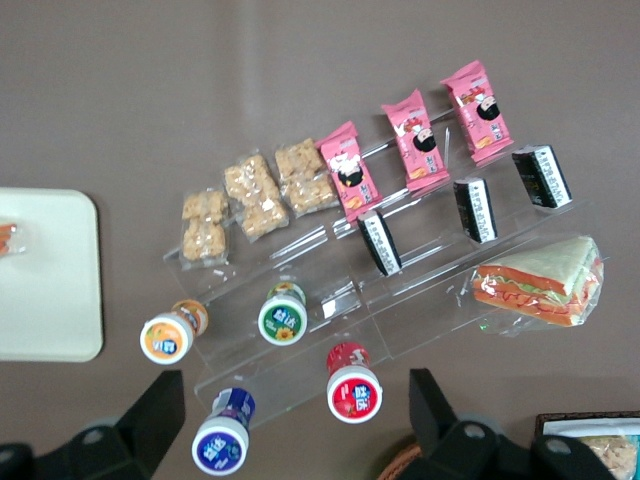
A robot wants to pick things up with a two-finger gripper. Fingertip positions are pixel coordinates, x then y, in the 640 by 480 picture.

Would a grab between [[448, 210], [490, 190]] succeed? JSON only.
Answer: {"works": true}

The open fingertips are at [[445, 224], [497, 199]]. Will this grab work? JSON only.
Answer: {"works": true}

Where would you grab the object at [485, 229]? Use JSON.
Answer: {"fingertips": [[447, 224], [498, 206]]}

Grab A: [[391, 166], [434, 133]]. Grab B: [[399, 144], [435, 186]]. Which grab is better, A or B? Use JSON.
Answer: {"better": "A", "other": "blocked"}

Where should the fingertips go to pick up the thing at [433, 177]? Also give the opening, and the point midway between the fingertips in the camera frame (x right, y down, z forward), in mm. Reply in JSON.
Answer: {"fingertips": [[388, 163], [437, 137]], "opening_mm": 77, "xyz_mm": [124, -127, 540]}

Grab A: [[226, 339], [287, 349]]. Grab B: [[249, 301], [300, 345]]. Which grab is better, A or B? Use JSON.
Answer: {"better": "B", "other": "slips"}

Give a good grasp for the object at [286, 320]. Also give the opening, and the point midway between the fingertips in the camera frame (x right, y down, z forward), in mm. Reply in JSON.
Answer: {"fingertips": [[254, 306], [315, 321]], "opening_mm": 76, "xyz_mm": [-48, 88, 465]}

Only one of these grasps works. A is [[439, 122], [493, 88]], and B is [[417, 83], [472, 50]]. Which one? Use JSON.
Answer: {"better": "A", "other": "misses"}

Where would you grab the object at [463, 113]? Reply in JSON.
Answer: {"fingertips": [[440, 122], [501, 105]]}

